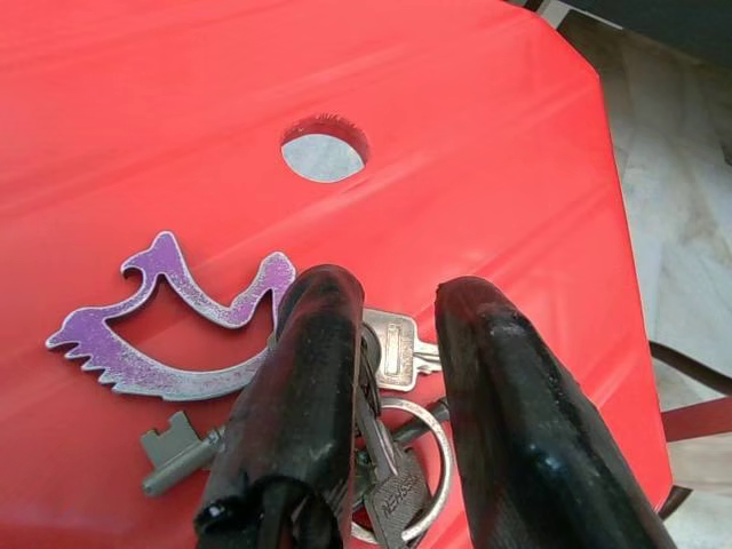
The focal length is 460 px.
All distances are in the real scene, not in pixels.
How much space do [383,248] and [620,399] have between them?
0.306ft

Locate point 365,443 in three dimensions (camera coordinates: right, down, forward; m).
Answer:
(0.000, 0.042, 0.110)

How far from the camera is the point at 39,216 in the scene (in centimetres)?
12.4

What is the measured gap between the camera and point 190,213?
5.35 inches

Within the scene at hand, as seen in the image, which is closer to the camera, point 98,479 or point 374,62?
point 98,479

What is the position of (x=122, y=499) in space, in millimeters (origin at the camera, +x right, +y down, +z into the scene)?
(-54, 51, 102)

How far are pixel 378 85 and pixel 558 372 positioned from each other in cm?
14.8

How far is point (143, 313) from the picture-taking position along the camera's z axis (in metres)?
0.12

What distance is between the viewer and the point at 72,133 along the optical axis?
0.450 feet

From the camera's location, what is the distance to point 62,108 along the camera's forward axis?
0.14m

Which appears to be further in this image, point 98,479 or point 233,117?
point 233,117

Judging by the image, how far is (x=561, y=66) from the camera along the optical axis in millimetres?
220

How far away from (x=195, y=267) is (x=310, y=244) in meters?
0.04

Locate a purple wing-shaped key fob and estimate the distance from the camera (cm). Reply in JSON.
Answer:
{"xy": [170, 326], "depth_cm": 12.2}

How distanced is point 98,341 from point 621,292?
0.564 ft

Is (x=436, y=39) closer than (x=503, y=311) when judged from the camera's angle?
No

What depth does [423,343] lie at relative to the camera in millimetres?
132

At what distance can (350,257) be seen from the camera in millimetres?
145
